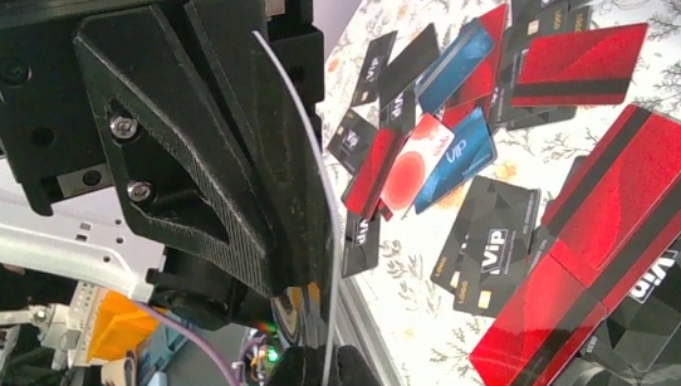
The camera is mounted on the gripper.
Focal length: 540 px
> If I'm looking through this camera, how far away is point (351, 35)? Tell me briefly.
From the viewpoint of this photo, point (351, 35) is 67.8 cm away.
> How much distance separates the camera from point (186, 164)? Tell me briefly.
The distance from the camera to point (186, 164) is 11.8 cm.
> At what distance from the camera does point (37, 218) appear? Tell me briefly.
The camera sees point (37, 218) at a depth of 42.6 cm.
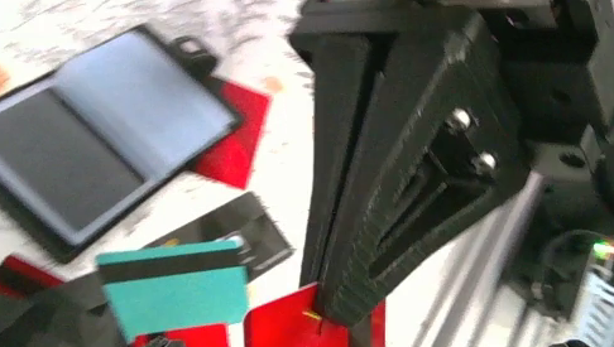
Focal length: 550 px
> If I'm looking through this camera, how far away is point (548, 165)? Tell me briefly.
From the viewpoint of this photo, point (548, 165) is 16.6 cm away.
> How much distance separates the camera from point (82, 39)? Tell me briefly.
The distance from the camera to point (82, 39) is 39.2 cm.
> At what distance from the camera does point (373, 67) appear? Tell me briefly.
The camera sees point (373, 67) at a depth of 15.7 cm.
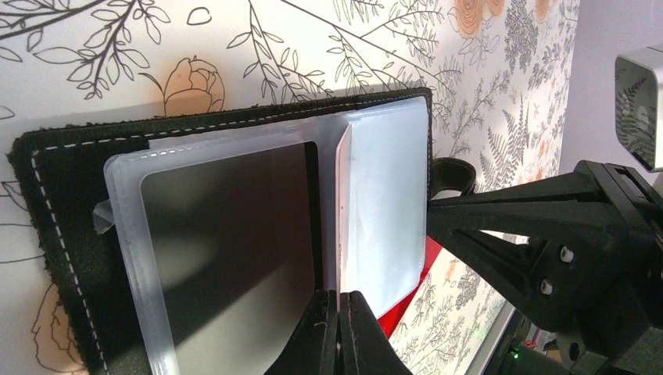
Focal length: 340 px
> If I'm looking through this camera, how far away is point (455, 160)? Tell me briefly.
From the viewpoint of this photo, point (455, 160) is 18.4 cm away.
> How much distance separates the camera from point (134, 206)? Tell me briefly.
The distance from the camera to point (134, 206) is 7.4 cm.
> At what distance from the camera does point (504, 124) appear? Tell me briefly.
The camera sees point (504, 124) at a depth of 26.9 cm.
